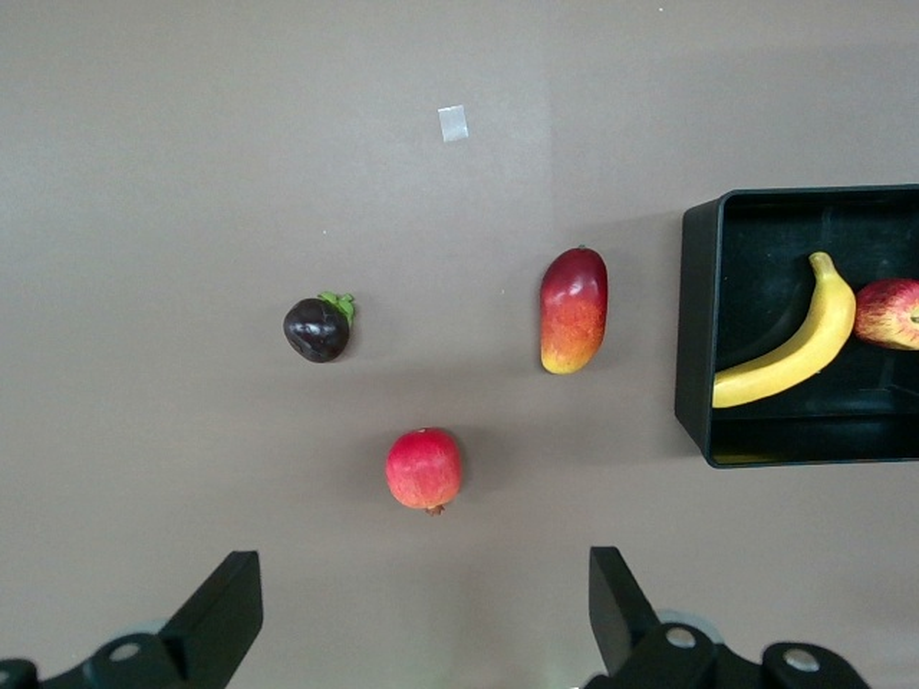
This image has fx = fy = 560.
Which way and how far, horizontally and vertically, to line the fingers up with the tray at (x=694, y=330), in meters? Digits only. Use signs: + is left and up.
[-0.224, +0.050]
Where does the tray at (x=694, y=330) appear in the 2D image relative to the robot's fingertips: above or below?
above
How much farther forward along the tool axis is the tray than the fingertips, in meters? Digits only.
0.359
